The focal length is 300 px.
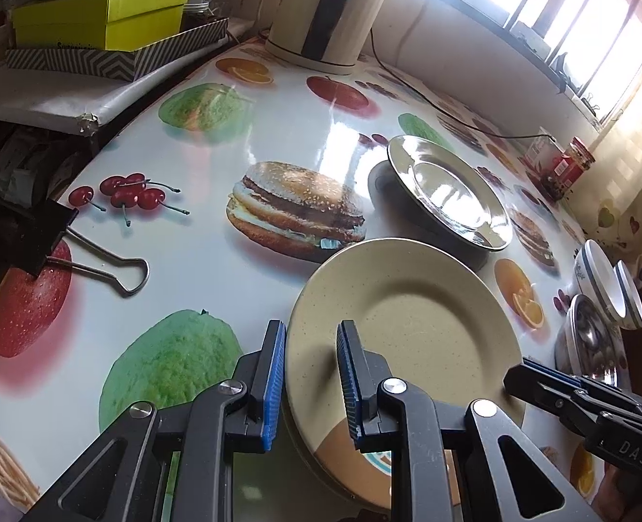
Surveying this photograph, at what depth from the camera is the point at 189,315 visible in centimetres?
13.5

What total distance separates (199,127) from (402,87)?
0.400 m

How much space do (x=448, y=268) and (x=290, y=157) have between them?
14.4cm

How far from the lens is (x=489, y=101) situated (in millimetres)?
553

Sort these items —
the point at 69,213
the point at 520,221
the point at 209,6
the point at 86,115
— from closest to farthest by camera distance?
the point at 69,213, the point at 86,115, the point at 520,221, the point at 209,6

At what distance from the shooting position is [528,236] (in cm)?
31.0

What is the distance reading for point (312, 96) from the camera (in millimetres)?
299

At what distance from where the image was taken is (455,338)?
6.12 inches

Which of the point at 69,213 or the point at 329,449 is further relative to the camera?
the point at 69,213

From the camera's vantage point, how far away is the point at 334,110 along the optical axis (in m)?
0.296

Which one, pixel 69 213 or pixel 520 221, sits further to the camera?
pixel 520 221

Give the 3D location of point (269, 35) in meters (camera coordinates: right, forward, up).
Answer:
(-0.073, 0.346, 0.337)

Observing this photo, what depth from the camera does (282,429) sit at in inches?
4.79

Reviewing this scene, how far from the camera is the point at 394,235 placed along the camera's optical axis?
0.705ft

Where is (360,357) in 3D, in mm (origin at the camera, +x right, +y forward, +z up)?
(13, 93, -32)

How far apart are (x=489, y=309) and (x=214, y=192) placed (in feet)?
0.628

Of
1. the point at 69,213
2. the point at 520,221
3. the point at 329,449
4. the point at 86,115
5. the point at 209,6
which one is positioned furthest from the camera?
the point at 209,6

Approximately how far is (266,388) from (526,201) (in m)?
0.471

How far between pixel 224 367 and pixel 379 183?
0.190 m

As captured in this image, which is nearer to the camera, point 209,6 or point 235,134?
point 235,134

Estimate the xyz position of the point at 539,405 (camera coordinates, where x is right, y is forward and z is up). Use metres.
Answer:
(0.123, 0.118, -0.081)

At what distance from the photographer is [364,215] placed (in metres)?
0.216

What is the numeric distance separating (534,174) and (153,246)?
0.680m
